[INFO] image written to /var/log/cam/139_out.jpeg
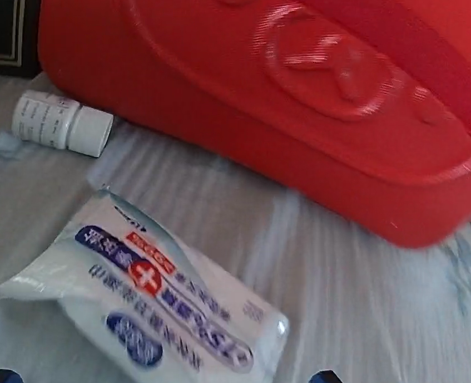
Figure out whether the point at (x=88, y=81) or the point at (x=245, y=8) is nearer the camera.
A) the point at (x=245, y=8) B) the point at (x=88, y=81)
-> A
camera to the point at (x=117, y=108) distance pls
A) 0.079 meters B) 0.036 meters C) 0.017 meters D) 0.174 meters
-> D
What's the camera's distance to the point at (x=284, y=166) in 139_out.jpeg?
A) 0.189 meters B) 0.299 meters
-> A
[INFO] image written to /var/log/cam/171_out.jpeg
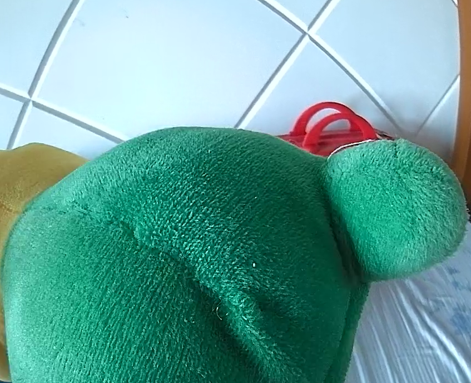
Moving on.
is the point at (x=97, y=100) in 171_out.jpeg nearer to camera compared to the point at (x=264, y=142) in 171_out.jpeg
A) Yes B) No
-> B
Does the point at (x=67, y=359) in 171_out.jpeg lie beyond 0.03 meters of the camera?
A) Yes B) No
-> A
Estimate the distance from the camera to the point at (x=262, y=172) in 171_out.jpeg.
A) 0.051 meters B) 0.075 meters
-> B
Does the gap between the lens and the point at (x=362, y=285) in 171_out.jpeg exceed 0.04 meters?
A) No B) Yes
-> B
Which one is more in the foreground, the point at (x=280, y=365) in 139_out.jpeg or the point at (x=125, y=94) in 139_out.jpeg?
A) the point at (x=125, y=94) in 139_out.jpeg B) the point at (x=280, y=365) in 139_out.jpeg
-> B
